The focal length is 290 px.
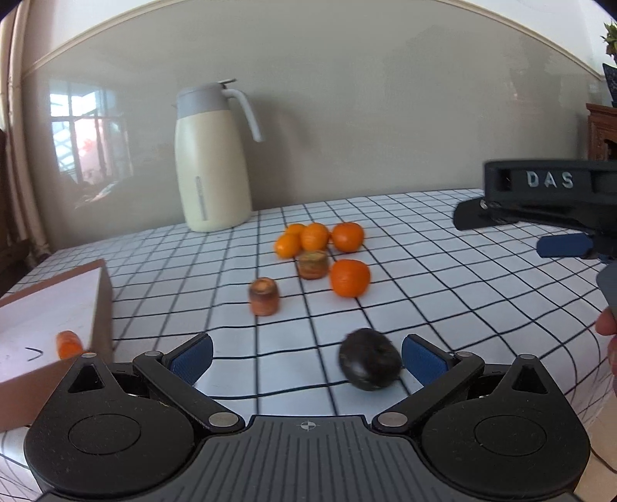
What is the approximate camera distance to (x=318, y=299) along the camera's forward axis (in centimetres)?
27.4

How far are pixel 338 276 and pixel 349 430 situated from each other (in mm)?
204

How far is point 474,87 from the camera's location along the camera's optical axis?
561 mm

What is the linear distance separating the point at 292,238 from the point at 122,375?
11.55 inches

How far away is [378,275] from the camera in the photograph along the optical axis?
303mm

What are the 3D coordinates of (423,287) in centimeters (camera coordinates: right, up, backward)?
(11.6, -2.2, -27.2)

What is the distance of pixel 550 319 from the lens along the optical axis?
187mm

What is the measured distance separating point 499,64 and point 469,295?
773mm

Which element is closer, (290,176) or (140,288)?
(140,288)

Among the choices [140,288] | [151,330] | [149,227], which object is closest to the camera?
[151,330]

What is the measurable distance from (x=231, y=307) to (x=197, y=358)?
0.541 feet

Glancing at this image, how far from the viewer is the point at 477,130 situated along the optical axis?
0.612 meters

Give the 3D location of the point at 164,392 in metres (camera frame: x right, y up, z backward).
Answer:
(-0.040, -0.035, -0.068)

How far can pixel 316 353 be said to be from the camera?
0.680 feet

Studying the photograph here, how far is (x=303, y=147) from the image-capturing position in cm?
58.8

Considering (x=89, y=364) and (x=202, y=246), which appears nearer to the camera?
(x=89, y=364)

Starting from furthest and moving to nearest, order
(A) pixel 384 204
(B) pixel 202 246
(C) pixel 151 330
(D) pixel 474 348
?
1. (A) pixel 384 204
2. (B) pixel 202 246
3. (C) pixel 151 330
4. (D) pixel 474 348

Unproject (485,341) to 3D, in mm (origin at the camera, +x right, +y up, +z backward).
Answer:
(138, -59, -188)

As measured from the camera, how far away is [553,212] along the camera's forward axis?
0.091 meters

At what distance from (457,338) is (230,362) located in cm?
17.6

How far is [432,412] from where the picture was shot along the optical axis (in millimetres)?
63

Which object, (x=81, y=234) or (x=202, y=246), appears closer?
(x=202, y=246)

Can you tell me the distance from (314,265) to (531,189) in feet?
0.758
